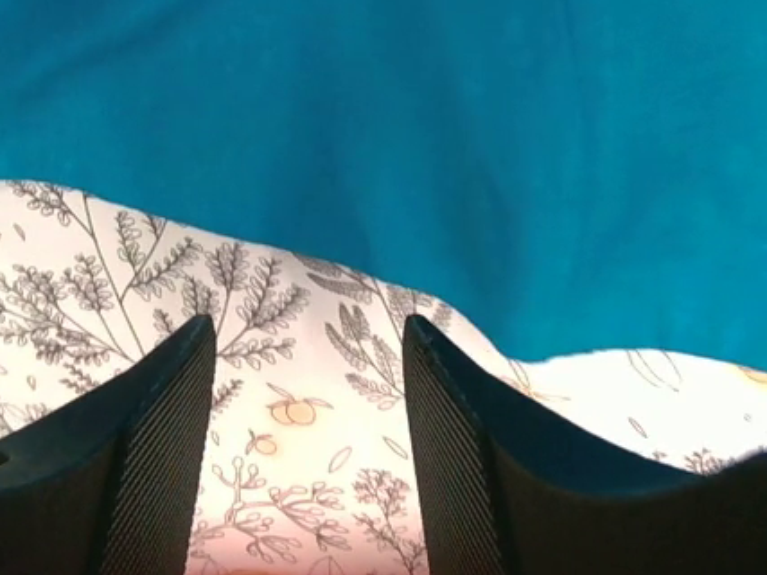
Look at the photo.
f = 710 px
Prompt: What's the left-right separation from the fingertips to the teal cloth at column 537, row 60?
Response: 4.5cm right

Prompt: If the gripper moves 7cm in the direction it points, is it still short of the teal cloth, or not? (yes/no)
Response: no

